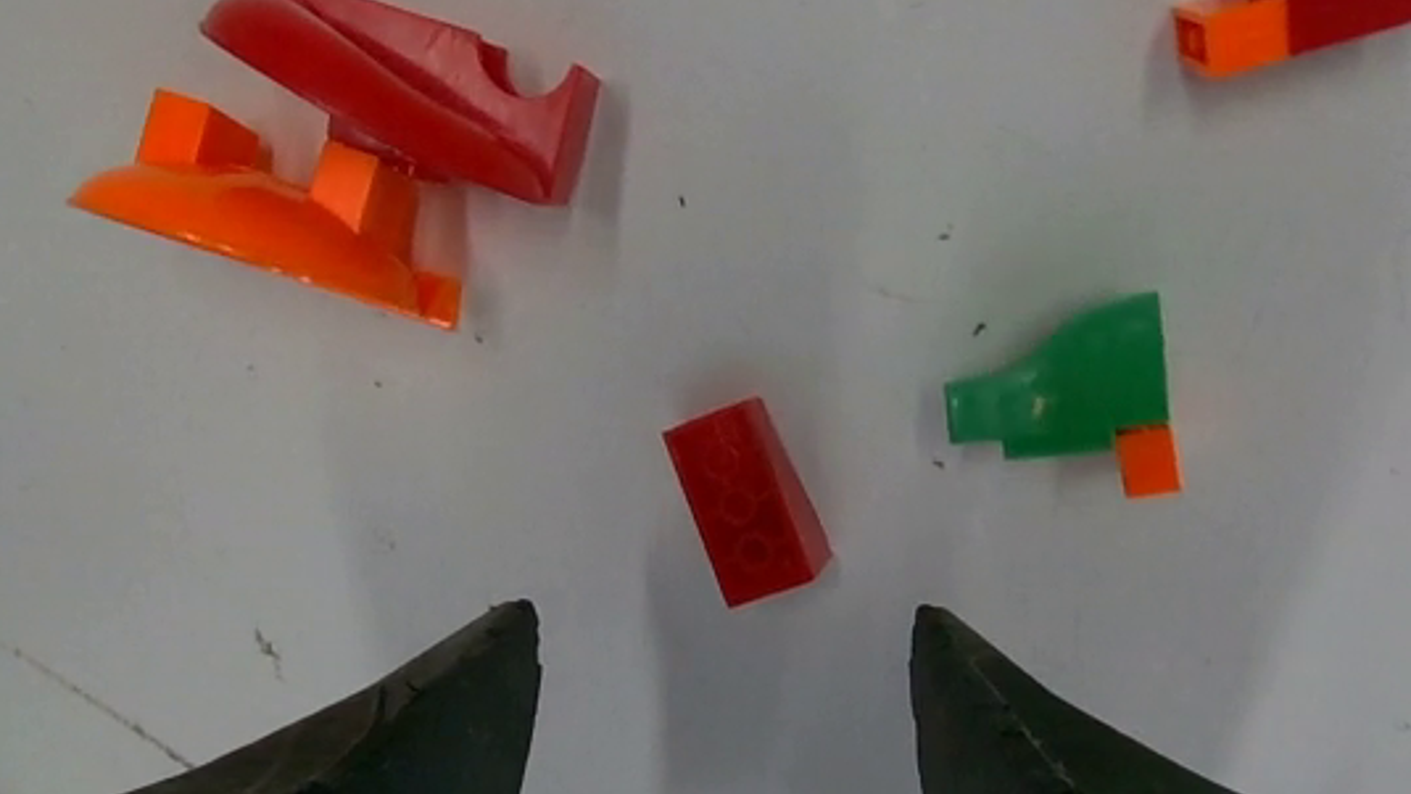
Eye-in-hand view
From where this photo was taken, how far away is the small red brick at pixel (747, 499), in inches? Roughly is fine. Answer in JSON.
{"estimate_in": 7}
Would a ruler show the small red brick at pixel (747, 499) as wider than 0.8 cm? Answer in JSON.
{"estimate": true}
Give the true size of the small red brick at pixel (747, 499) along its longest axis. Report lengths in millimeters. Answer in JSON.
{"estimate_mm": 32}
